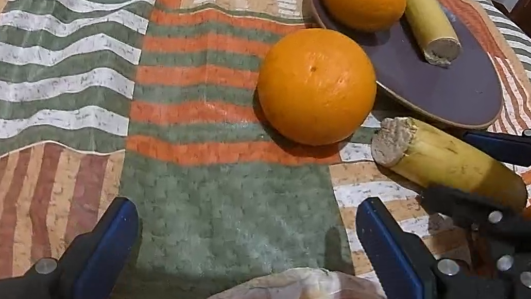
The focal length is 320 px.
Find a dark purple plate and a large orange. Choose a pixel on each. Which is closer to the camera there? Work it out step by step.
Dark purple plate: at (460, 94), depth ≈ 22.0 cm
Large orange: at (317, 78), depth ≈ 14.7 cm
Compare the depths: 14.7 < 22.0
Answer: large orange
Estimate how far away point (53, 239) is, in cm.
10.8
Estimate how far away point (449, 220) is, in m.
0.154
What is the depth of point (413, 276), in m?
0.068
